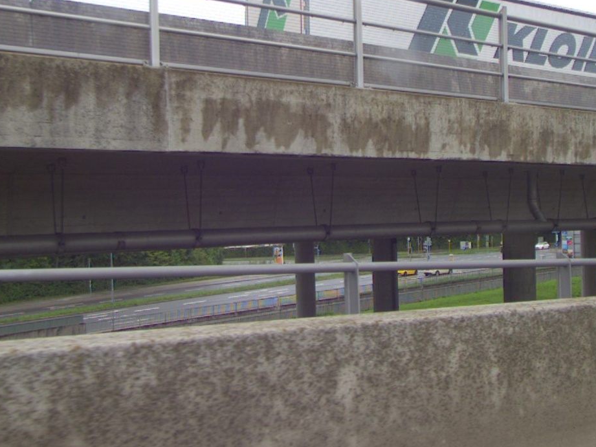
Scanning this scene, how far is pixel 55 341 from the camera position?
51.6 m

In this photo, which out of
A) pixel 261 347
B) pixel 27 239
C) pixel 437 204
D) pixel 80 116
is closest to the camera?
pixel 80 116

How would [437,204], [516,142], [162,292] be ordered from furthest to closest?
[162,292] > [437,204] > [516,142]

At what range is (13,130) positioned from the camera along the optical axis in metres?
4.67

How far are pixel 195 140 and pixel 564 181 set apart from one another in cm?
1085

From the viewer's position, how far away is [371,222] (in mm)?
9454

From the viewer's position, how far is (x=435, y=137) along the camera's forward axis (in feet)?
23.6

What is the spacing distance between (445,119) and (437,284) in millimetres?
73124

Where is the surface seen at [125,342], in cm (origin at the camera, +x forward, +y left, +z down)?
(4688, 1293, 853)

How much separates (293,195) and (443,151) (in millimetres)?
3488

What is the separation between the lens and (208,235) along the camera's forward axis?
7.90 metres

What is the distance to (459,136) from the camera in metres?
7.39

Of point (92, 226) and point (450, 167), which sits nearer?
point (92, 226)

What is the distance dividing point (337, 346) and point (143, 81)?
3897cm

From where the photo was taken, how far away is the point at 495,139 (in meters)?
7.70

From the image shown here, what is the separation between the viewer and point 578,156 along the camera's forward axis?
867 cm

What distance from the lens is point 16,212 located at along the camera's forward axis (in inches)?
313

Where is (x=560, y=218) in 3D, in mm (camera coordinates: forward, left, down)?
(11883, -4728, -83)

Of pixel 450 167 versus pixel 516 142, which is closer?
pixel 516 142

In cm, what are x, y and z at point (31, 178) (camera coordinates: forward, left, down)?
(791, 340, -55)

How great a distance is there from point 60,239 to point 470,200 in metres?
8.37

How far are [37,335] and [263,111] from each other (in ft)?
165
